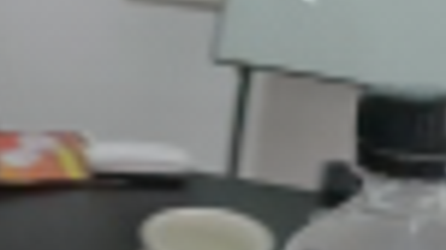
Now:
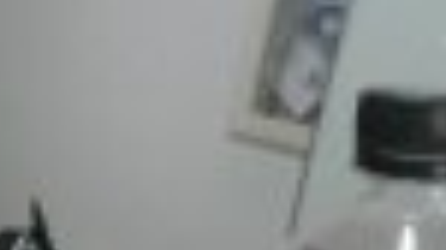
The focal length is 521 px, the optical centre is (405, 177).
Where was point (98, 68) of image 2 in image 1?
out of view
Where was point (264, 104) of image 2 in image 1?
out of view
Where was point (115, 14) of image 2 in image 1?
out of view
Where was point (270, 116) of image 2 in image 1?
out of view
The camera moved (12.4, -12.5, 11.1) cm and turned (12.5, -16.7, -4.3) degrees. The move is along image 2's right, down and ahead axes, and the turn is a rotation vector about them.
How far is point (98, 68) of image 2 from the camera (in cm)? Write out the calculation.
In image 1: out of view, so can't triangulate
Depth by eye: about 135.1 cm
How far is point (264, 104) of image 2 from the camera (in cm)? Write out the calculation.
In image 1: out of view, so can't triangulate
Depth by eye: about 127.1 cm
